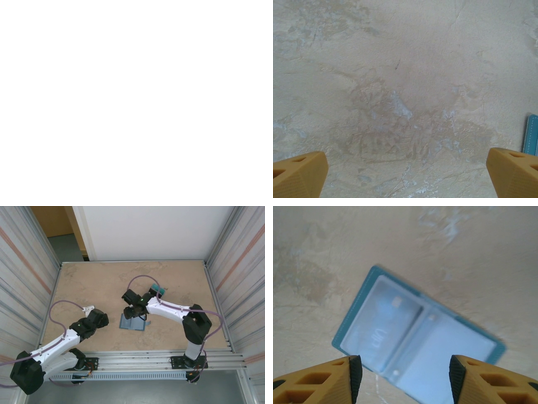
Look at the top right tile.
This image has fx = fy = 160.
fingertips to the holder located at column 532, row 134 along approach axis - 3.0 inches
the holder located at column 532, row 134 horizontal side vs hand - Right
